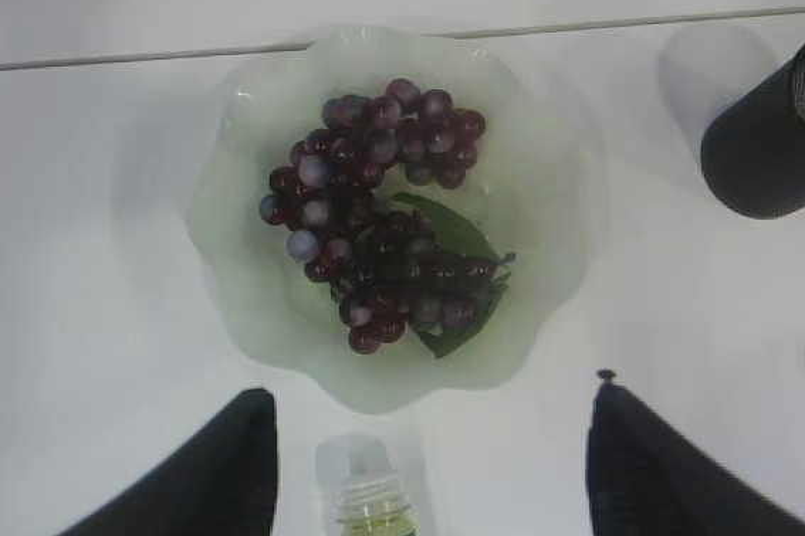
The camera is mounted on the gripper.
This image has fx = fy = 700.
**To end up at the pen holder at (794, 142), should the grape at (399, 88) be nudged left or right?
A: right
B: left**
A: right

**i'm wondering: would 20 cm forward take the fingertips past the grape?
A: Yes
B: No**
B: No

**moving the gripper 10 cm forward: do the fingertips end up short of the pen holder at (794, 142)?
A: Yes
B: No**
A: Yes

